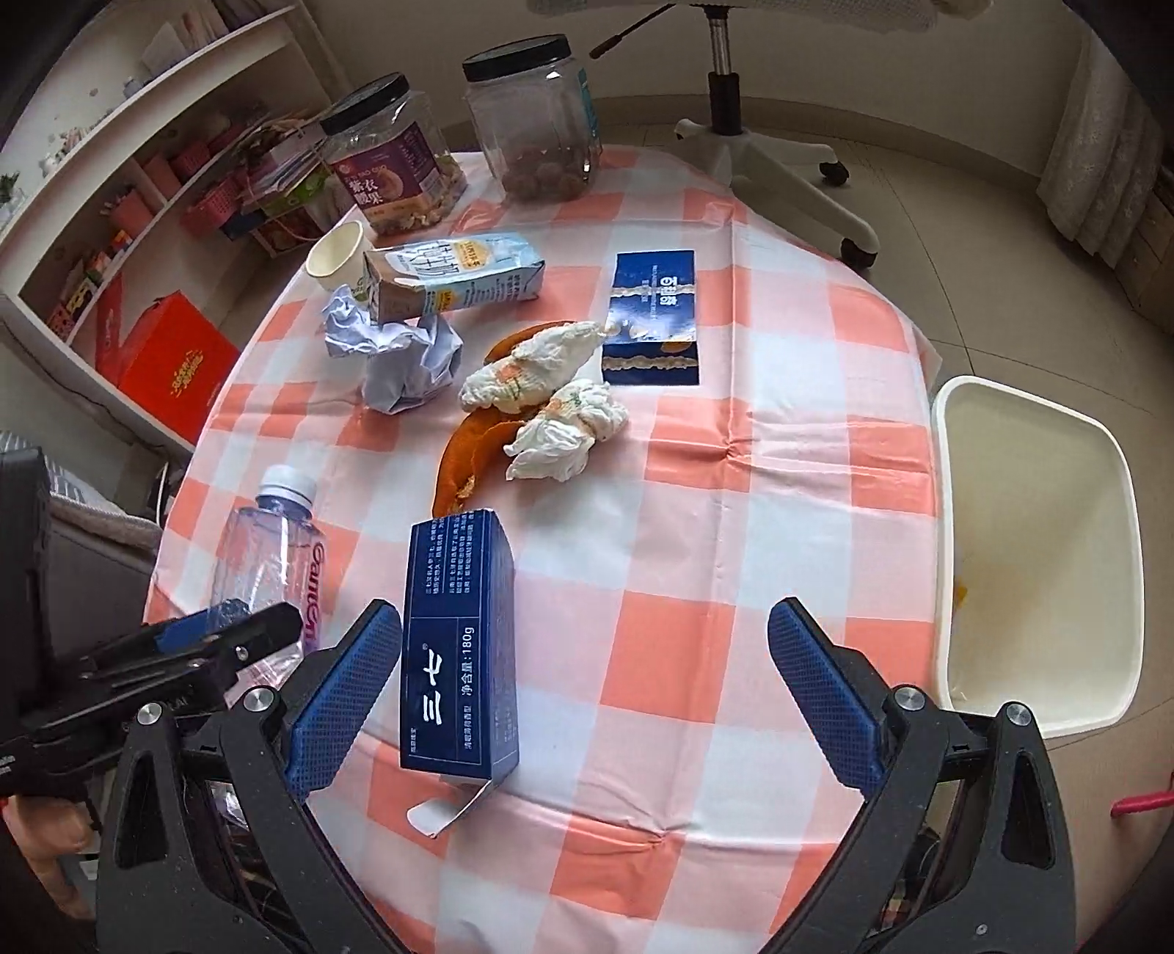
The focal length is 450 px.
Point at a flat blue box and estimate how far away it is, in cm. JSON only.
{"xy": [654, 316], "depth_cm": 26.0}
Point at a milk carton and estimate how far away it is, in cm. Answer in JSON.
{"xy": [456, 279], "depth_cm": 26.3}
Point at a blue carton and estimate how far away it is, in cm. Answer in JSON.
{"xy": [459, 646], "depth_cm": 16.5}
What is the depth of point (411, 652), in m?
0.17
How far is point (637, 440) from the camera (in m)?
0.25
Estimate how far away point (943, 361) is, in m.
0.51
